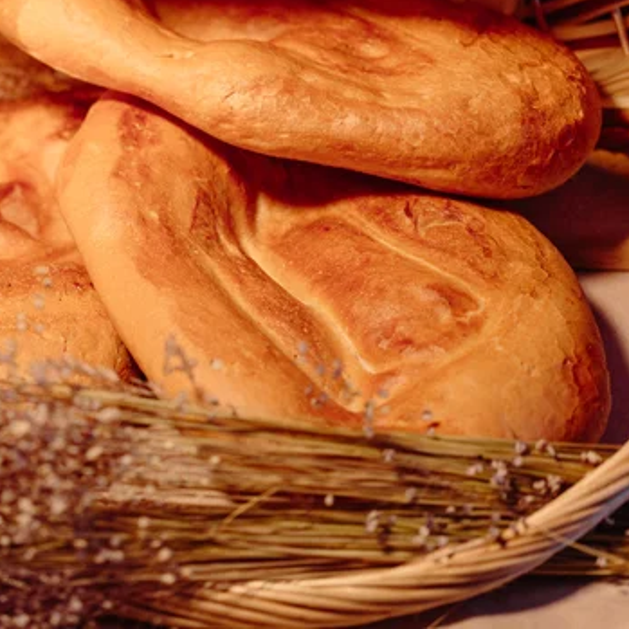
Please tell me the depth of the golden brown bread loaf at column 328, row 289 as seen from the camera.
about 778 mm
